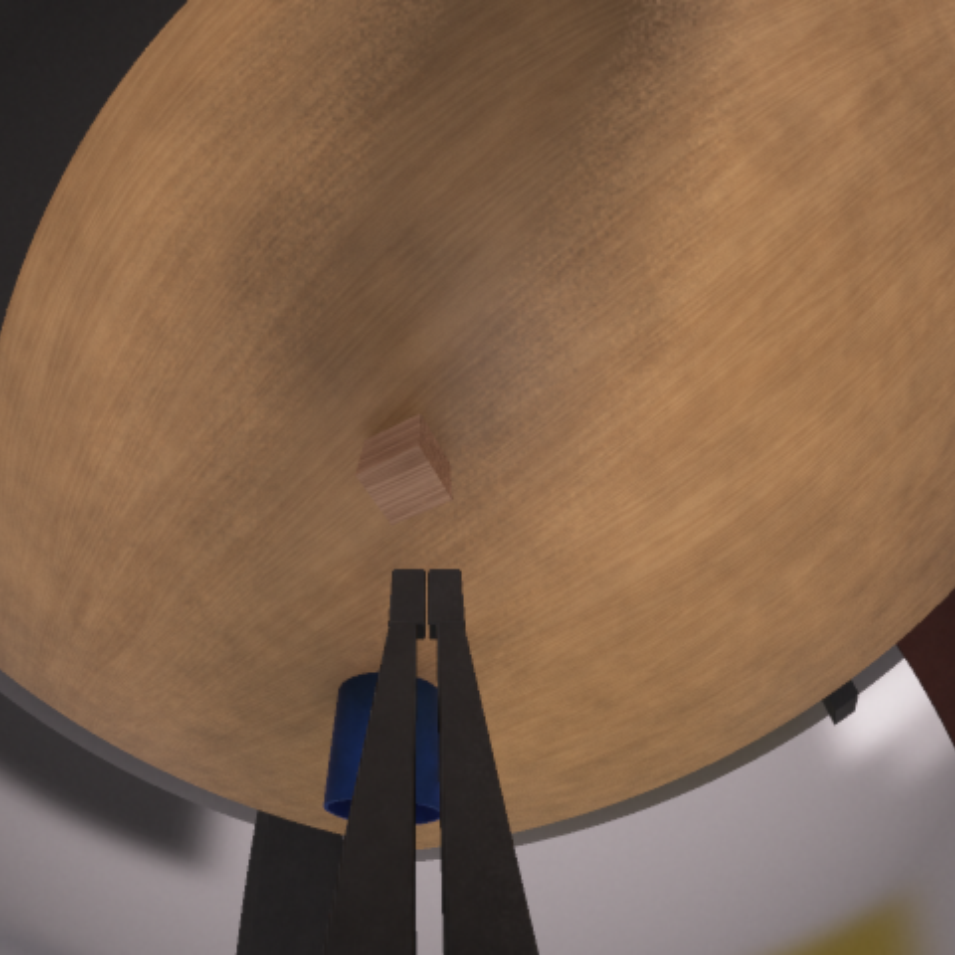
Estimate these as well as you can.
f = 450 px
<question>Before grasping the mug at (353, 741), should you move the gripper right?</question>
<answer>No.</answer>
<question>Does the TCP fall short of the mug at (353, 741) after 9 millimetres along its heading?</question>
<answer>Yes.</answer>
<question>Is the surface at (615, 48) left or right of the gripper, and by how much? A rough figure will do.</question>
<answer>Around 7 centimetres right.</answer>
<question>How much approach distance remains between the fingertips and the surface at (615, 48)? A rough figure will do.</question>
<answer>8 centimetres in the pointing direction.</answer>
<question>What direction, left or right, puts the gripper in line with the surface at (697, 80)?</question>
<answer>My answer: right.</answer>
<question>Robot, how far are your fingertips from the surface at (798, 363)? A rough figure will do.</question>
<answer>It measures 21 centimetres.</answer>
